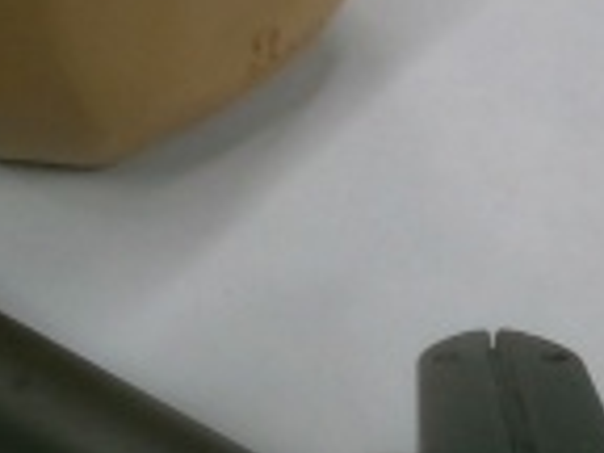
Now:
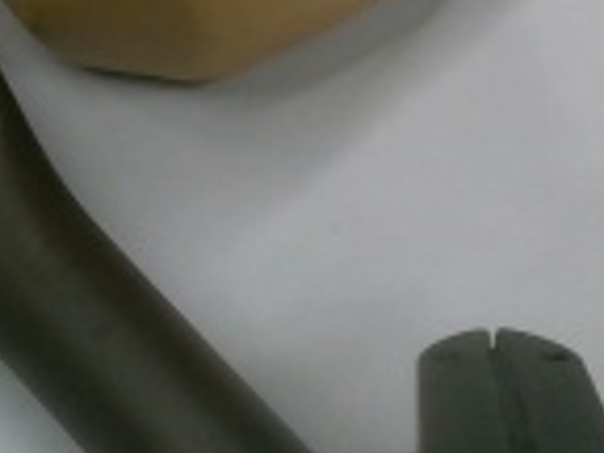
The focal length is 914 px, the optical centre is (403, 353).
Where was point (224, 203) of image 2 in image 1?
[125, 275]
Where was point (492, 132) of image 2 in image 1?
[371, 197]
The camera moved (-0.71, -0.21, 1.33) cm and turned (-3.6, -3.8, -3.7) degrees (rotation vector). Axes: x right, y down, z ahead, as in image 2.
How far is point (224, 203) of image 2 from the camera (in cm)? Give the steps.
Same point in image 1: (125, 275)
Lens distortion: small
With the camera's turn undone = (125, 275) rotated by (3.6, 3.8, 3.7) degrees = (195, 203)
Parallax in x = 195 − 224 = -29 px
Pixels from centre = 195 − 403 = -208 px
Depth = (focal length × move right − pixels from centre × move ahead) / parallax = (914 × (-0.71) − (-208) × 1.33) / (-29) = (-648.94 − (-276.64)) / (-29) = -372.3 / (-29) = 12.8 cm
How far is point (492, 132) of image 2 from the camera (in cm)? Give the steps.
Same point in image 1: (371, 197)
Lens distortion: small
With the camera's turn undone = (371, 197) rotated by (3.6, 3.8, 3.7) degrees = (444, 137)
Parallax in x = 444 − 492 = -48 px
Pixels from centre = 444 − 403 = 41 px
Depth = (focal length × move right − pixels from centre × move ahead) / parallax = (914 × (-0.71) − 41 × 1.33) / (-48) = (-648.94 − 54.53) / (-48) = -703.47 / (-48) = 14.7 cm
